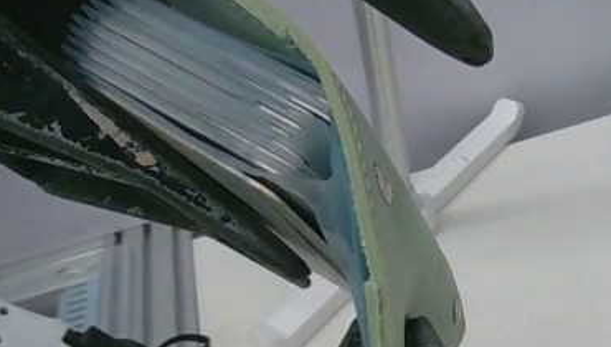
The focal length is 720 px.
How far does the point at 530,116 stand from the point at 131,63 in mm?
678

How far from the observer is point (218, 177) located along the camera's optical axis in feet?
0.462

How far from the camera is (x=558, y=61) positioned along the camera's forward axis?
2.371 feet

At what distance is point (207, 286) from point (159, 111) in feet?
1.788

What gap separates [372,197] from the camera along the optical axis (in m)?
0.114

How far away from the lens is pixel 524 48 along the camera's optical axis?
70.7 cm

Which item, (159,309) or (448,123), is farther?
(448,123)

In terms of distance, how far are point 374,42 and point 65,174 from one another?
38.1 centimetres

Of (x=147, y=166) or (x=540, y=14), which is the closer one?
(x=147, y=166)

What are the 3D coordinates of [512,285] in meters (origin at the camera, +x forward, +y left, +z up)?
(0.572, -0.173, -0.092)

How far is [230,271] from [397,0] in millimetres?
526

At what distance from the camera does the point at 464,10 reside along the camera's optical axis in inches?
6.30

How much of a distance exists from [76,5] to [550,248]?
1.663ft

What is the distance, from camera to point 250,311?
0.626 m

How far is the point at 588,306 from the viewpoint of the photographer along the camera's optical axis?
536mm

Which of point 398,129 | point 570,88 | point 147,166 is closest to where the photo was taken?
point 147,166

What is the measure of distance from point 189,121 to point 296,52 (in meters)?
0.023

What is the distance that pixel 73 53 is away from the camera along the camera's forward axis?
5.59 inches

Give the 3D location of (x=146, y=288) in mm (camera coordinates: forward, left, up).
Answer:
(684, 146, -108)

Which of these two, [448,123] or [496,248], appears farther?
[448,123]

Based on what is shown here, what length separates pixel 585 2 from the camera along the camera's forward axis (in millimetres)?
688

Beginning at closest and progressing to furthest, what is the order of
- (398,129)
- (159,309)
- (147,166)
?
(147,166), (398,129), (159,309)

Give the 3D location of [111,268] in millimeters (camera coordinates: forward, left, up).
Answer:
(719, 185, -94)
